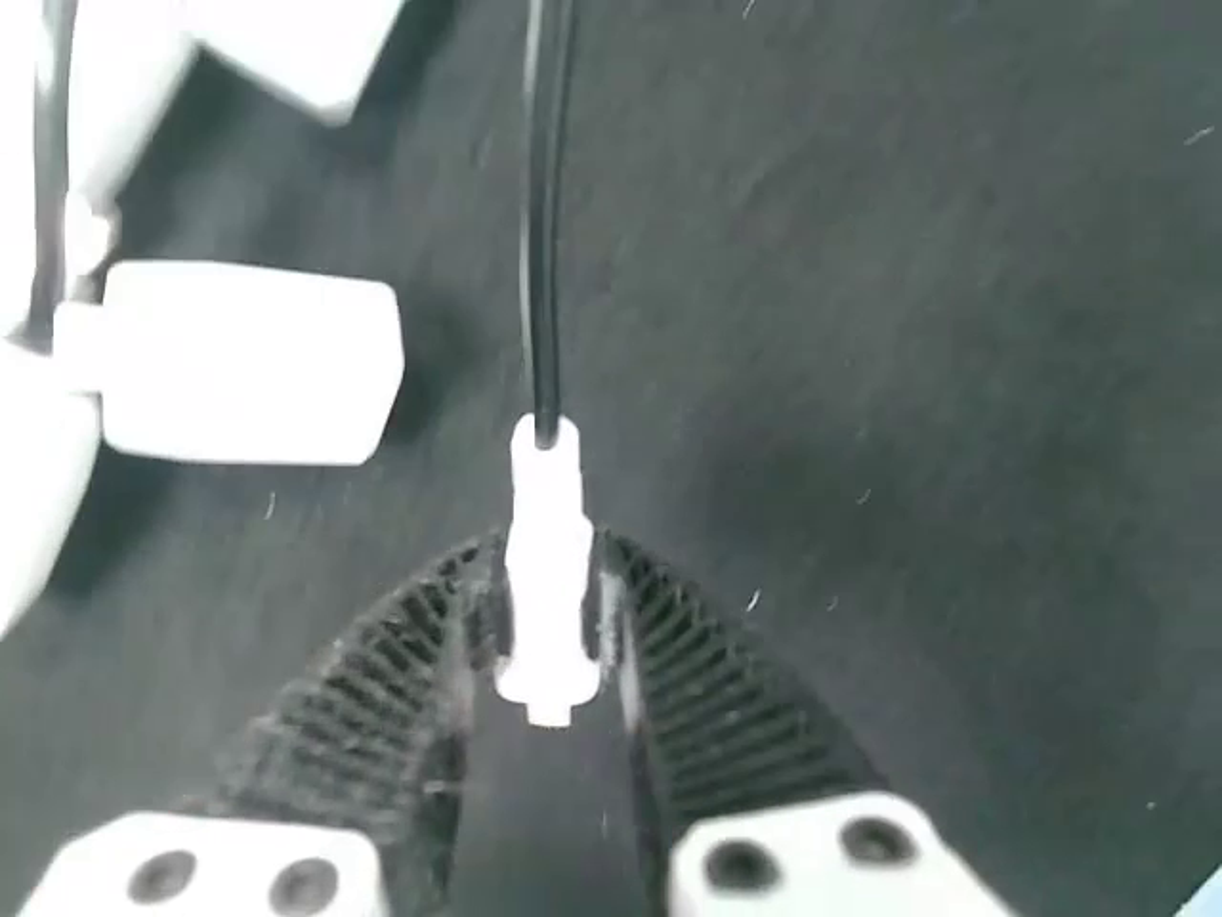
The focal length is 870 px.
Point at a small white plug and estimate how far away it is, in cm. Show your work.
Pixel: (547, 507)
Edge pixels: (506, 568), (588, 574)
Span in the image = sqrt((588 - 506)^2 + (574 - 568)^2) = 82 px
Real span: about 1.2 cm
Distance from the camera = focal length * real span / span in the image = 870 * 1.2 / 82 = 12.7 cm
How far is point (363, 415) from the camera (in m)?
0.164
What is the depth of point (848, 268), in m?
0.196
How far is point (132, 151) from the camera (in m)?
0.170
